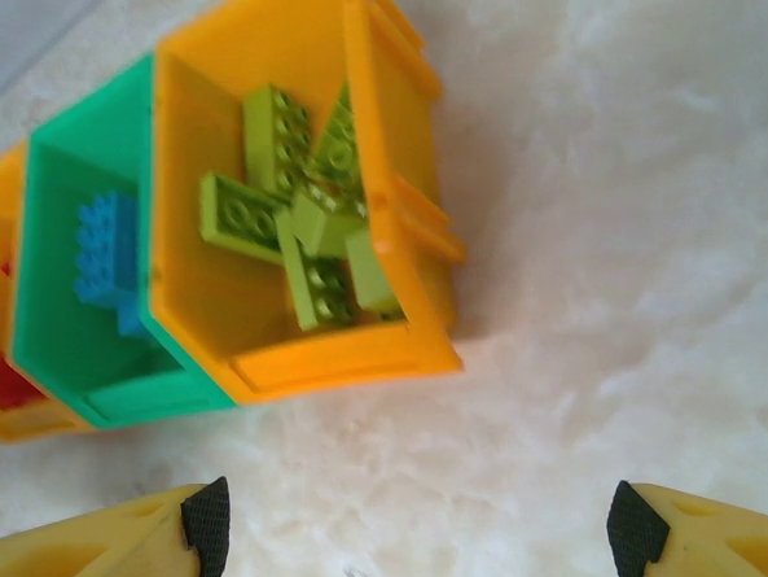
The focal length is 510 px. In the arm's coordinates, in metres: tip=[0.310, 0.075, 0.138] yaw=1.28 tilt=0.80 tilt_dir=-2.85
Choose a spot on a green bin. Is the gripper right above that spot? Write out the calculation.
Green bin: at (58, 350)
Where the gripper would land: (577, 457)
Gap right in the image ≈ -0.270 m
Gap up in the image ≈ 0.054 m
Image right, in the arm's axes = (cos(yaw), sin(yaw)) = (cos(1.28), sin(1.28)) = (0.287, 0.958)
Image up, in the arm's axes = (-sin(yaw), cos(yaw)) = (-0.958, 0.287)
Move = gap right * image right + gap up * image up = -0.270 * (0.287, 0.958) + 0.054 * (-0.958, 0.287) = (-0.129, -0.243) m
Target = tip + move = (0.310, 0.075) + (-0.129, -0.243) = (0.181, -0.168) m
Distance to move = sqrt((-0.129)^2 + (-0.243)^2) = 0.275 m
Lined up (within 0.02 m)? 0.275 >= 0.02, so no
